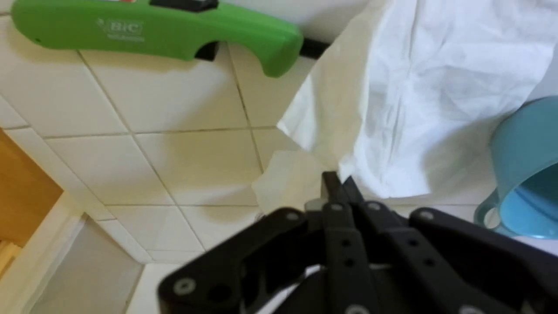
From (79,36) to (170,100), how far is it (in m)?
0.075

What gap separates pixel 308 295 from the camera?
0.085m

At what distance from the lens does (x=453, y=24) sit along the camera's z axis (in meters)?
0.183

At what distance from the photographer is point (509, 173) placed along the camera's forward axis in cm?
20.1

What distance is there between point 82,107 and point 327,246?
0.876 feet

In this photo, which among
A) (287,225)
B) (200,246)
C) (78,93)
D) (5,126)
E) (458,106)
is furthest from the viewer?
(200,246)

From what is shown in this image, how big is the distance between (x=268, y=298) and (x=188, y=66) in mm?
182

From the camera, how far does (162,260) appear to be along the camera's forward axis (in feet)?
1.592

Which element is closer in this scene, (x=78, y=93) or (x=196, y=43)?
(x=196, y=43)

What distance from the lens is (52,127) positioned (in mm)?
298

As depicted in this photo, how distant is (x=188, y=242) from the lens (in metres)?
0.435

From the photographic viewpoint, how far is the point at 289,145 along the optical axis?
281 millimetres

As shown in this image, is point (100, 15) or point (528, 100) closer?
point (100, 15)

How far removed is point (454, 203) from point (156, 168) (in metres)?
0.299

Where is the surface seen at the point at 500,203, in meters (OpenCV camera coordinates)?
(0.142, 0.029, 0.207)

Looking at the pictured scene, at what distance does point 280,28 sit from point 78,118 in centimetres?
20.8

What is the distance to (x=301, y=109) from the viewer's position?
17.2cm

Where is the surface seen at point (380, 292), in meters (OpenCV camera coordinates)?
(0.027, 0.036, 0.085)

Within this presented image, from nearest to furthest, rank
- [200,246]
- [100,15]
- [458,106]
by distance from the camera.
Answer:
[100,15]
[458,106]
[200,246]

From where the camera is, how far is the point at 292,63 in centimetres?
20.5

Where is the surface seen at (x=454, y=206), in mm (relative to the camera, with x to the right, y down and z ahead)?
(172, 47, 317)

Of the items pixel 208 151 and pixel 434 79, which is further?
pixel 208 151

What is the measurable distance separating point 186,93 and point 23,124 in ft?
0.569
